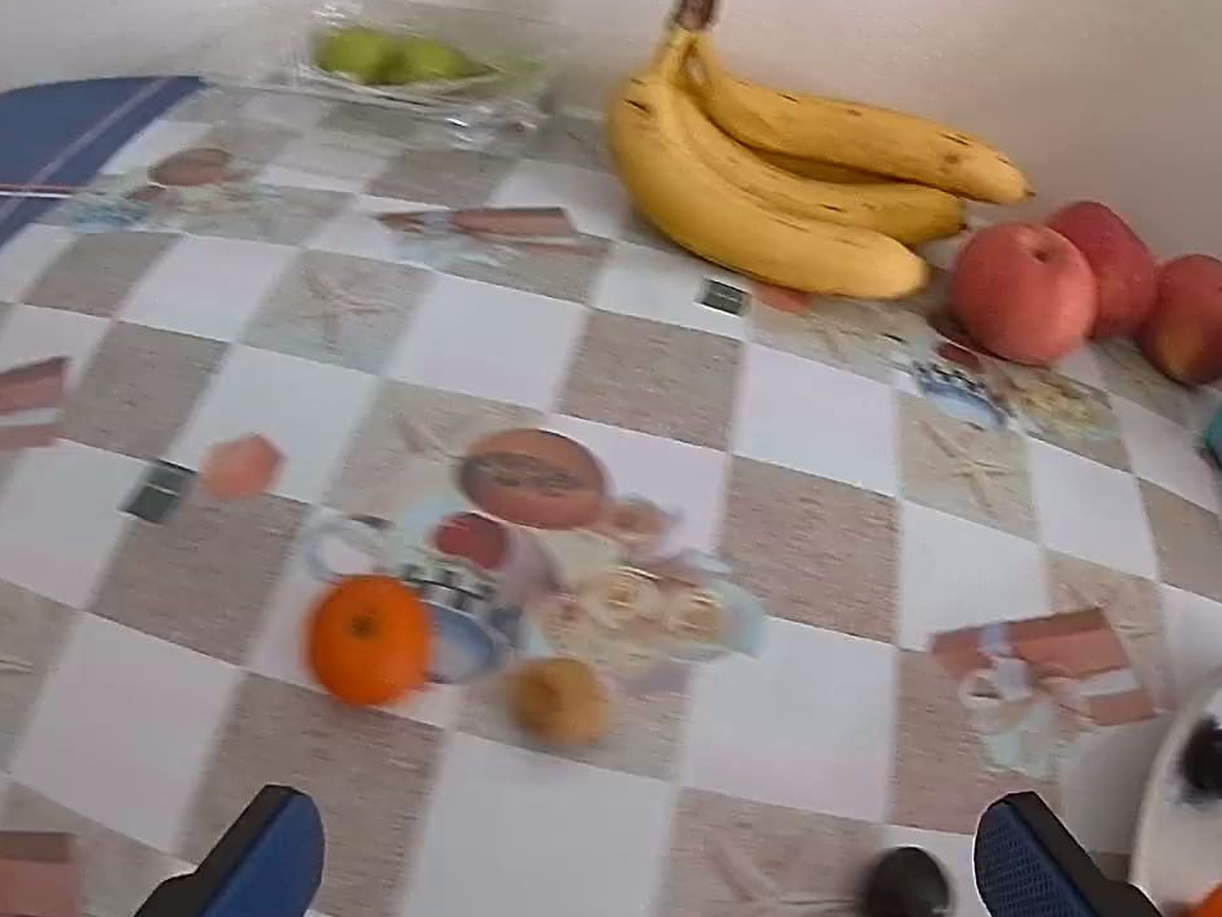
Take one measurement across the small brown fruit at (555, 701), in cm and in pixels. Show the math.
True size ≈ 2.5 cm
Edges: (555, 656), (555, 749)
Size in pixels = 749 - 656 = 93 px
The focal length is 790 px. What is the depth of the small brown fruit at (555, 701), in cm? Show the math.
Distance = focal length × true size / size in pixels = 790 × 2.5 / 93 = 21.2 cm
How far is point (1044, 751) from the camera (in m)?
0.241
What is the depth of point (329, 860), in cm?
18.9
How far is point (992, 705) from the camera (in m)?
0.247
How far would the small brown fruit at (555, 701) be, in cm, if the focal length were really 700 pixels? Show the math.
Distance = focal length × true size / size in pixels = 700 × 2.5 / 93 = 18.8 cm
